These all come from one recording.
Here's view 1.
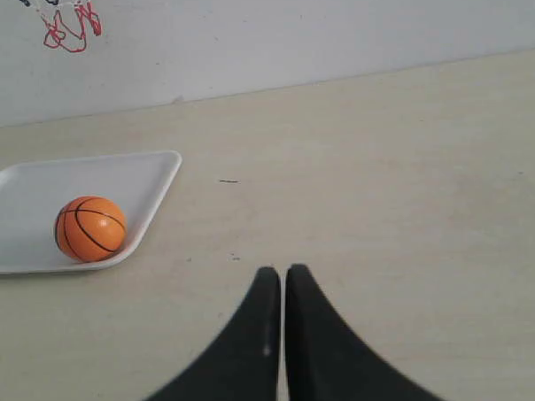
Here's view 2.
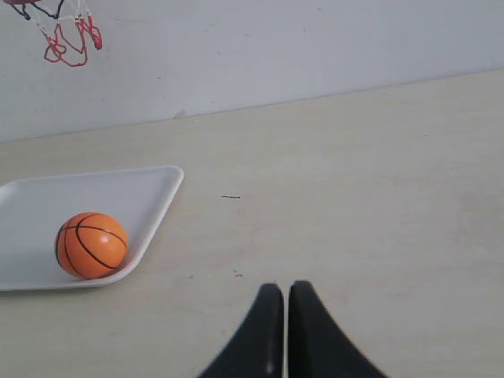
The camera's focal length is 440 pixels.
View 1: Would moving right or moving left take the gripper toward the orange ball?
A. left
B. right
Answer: A.
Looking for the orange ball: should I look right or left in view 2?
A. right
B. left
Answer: B.
